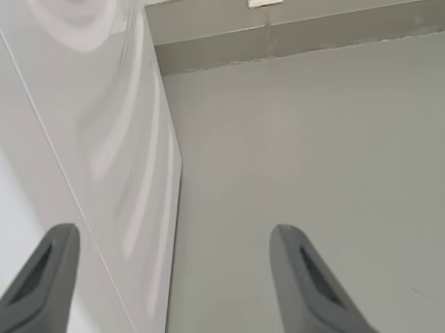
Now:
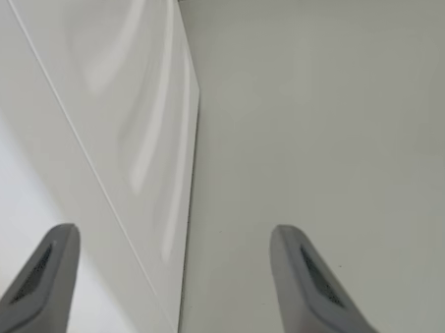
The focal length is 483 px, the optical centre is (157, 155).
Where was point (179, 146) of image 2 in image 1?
[163, 214]
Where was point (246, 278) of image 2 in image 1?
out of view
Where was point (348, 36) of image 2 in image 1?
[313, 115]
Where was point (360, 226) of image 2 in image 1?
hidden
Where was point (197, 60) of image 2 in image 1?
[181, 132]
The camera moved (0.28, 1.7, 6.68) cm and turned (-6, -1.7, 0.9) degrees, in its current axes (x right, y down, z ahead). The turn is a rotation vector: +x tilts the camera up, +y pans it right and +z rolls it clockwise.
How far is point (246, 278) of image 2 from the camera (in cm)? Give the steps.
Match in image 1: out of view, so can't triangulate
Depth by eye ≈ 42.5 cm
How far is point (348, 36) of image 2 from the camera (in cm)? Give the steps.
Match in image 1: (313, 115)
Lens distortion: small
With the camera's turn undone = (313, 115) rotated by (6, 1.7, -0.9) degrees = (330, 60)
Disparity in y = 60 - 36 = 24 px
Pixels from centre = 60 - 155 = -95 px
Depth = (focal length × move down - pixels from centre × move ahead) / disparity = (483 × 1.7 - (-95) × 6.68) / 24 = (821.1 - (-634.6)) / 24 = 1455.7 / 24 = 60.7 cm
